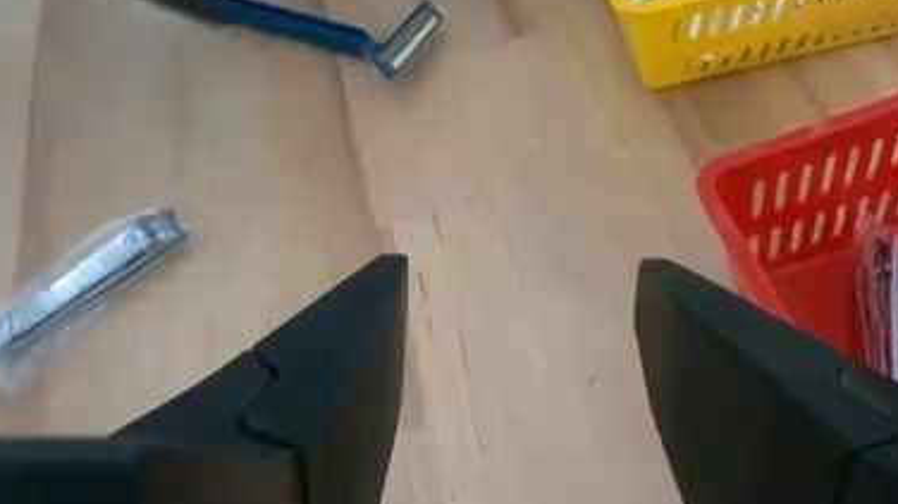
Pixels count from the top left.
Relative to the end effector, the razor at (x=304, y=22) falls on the left.
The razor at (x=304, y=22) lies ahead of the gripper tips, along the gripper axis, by 23.3cm.
